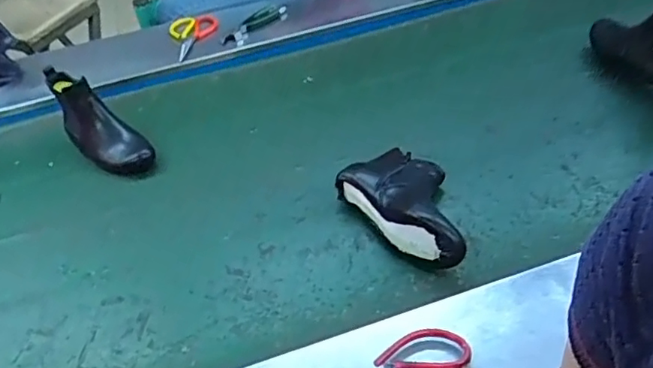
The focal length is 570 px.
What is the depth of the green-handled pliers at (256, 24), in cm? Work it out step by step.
Edge pixels: (222, 45), (285, 6)
Actual span across the line of sight ≈ 17.3 cm
Span in pixels = sqrt((285 - 222)^2 + (45 - 6)^2) = 74 px
Depth = focal length * actual span / span in pixels = 570 * 17.3 / 74 = 133.3 cm
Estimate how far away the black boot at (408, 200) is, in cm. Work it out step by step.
Edge pixels: (350, 164), (460, 262)
Actual span across the line of sight ≈ 21.5 cm
Span in pixels = sqrt((460 - 350)^2 + (262 - 164)^2) = 147 px
Depth = focal length * actual span / span in pixels = 570 * 21.5 / 147 = 83.4 cm
